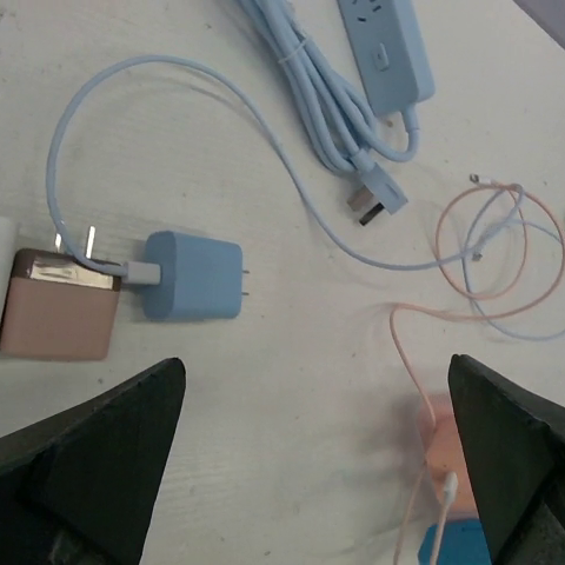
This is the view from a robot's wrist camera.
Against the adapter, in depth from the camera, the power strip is farther.
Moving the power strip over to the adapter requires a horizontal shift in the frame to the left.
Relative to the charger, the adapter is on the left in the image.
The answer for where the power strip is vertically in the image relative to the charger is up.
